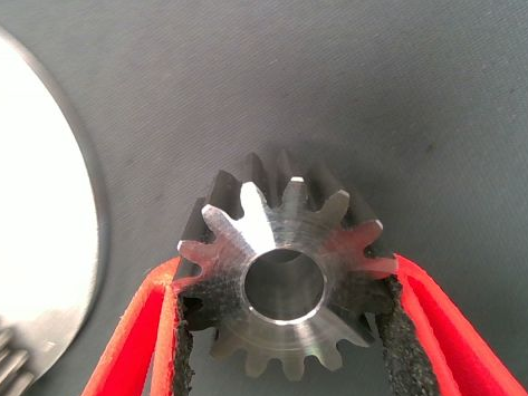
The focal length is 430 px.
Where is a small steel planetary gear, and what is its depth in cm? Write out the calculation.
Position in the image: (288, 281)
Endpoints: (191, 217), (364, 314)
Apparent span = √((364 - 191)² + (314 - 217)²) = 198 px
True span ≈ 3.8 cm
Depth = focal length × true span / apparent span = 430 × 3.8 / 198 = 8.3 cm
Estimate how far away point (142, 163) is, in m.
0.12
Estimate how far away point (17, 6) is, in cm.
11.3
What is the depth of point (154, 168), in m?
0.12
